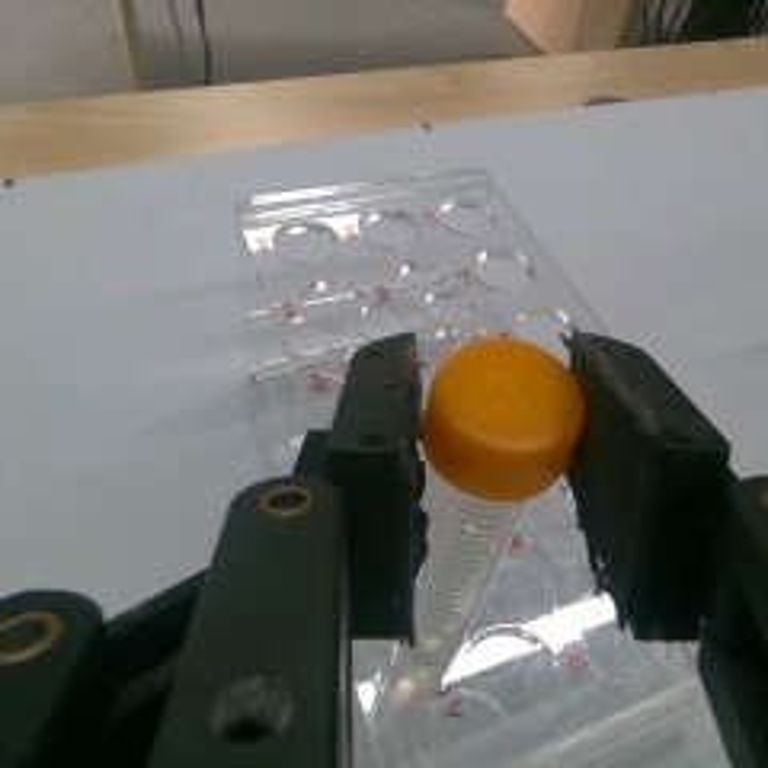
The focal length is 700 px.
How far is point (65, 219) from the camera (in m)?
0.286
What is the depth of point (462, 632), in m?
0.109
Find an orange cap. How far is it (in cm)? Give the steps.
Pixel: (504, 401)
Edges: (477, 493), (527, 345)
Size in the image = √((527 − 477)² + (493 − 345)²) = 156 px
Physical size ≈ 1.9 cm
Distance from the camera = focal length × physical size / size in the image = 700 × 1.9 / 156 = 8.5 cm
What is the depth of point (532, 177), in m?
0.345
